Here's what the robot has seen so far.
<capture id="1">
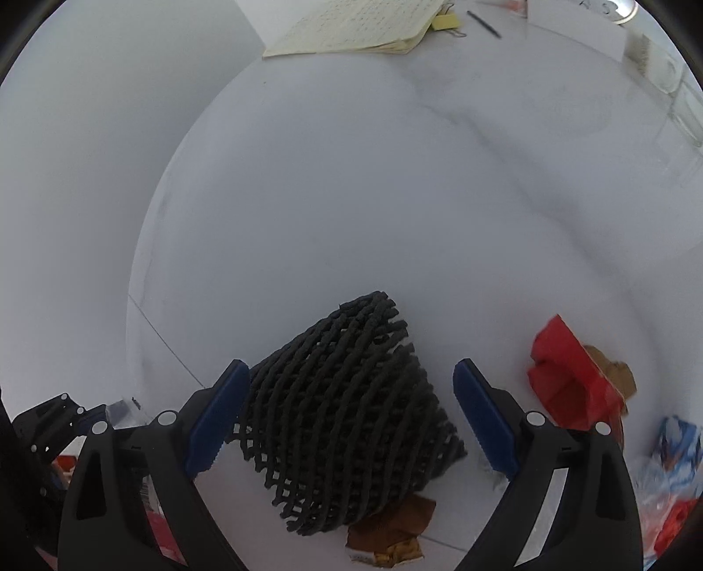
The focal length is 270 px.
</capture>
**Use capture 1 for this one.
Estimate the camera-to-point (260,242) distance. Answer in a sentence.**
Measured from the camera, point (260,242) is 0.185 metres away.

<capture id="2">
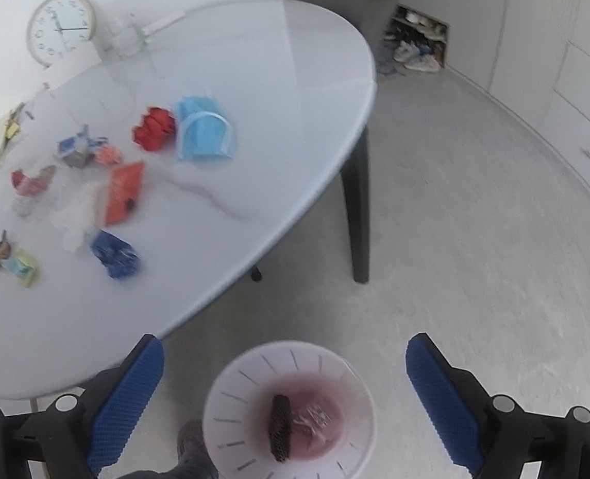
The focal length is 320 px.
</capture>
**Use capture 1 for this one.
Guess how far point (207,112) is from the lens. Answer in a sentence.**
Seen from the camera, point (207,112) lies at a depth of 0.294 metres.

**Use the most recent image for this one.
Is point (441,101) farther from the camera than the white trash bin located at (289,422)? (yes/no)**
Yes.

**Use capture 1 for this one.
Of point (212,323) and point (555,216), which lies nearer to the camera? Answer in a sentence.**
Depth-wise, of point (212,323) and point (555,216), the nearer is point (555,216).

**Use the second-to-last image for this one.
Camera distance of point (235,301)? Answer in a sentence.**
Along the camera's viewing axis, point (235,301) is 0.178 metres out.

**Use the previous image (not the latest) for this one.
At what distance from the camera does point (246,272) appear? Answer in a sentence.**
The camera sees point (246,272) at a depth of 0.182 metres.

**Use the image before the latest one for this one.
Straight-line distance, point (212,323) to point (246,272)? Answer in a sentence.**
Measured point to point, point (212,323) and point (246,272) are 0.047 metres apart.

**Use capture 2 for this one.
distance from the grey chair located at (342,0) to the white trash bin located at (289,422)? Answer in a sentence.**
The vector from the grey chair located at (342,0) to the white trash bin located at (289,422) has a length of 0.954 metres.

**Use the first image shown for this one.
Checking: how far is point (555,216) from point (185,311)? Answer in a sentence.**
The distance of point (555,216) from point (185,311) is about 0.276 metres.

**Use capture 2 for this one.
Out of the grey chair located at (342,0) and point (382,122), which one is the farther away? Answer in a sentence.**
Of the grey chair located at (342,0) and point (382,122), the more distant from the viewpoint is point (382,122).

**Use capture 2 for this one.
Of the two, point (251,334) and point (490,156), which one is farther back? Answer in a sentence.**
Between point (251,334) and point (490,156), the greater distance from the camera belongs to point (490,156).

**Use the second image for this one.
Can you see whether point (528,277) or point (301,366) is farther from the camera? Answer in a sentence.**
Between point (301,366) and point (528,277), the one that lies farther from the camera is point (528,277).

